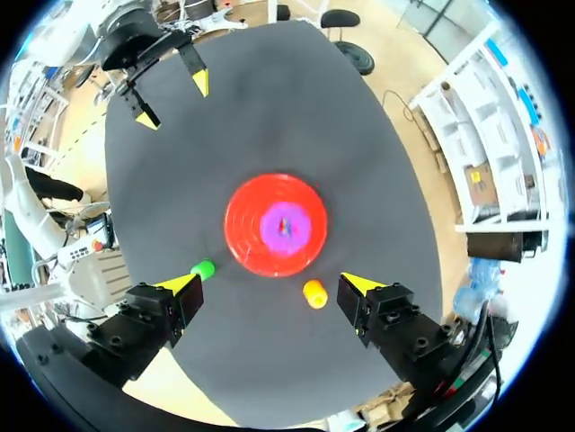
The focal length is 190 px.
Q1. depth from camera for point (207, 190)
[cm]
A1. 32.4

Q2. What depth does the camera see point (154, 133) at, in cm?
A2. 33.3

Q3. What's the 3D distance point (207, 190) to point (248, 328), in cm?
A3. 26.8

Q4. Determine whether point (415, 267) is positioned farther from the camera than point (435, 173).
A4. No.

Q5. How far does point (248, 328) lie from the point of view of this shot, in cm?
A5. 30.4

Q6. Can you tell if point (414, 250) is closer to the camera than point (387, 85)?
A6. Yes.

